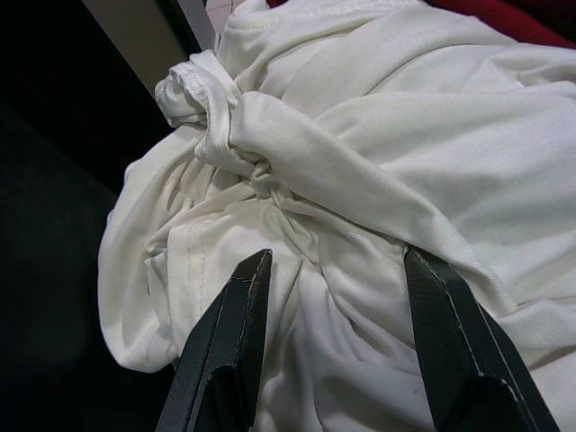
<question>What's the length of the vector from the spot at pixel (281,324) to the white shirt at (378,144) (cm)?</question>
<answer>6.6 cm</answer>
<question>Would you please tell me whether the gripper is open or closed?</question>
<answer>The gripper is open, with a clear gap between its fingers.</answer>
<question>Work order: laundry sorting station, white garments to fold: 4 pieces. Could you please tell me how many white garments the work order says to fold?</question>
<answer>The work order says to fold 4 pieces.</answer>
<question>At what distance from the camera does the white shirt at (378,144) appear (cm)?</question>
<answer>11.3 cm</answer>
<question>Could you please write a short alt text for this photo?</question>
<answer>A robot gripper's two dark fingers reach toward a crumpled, twisted piece of white fabric.</answer>
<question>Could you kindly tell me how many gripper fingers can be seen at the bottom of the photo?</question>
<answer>Two gripper fingers can be seen.</answer>
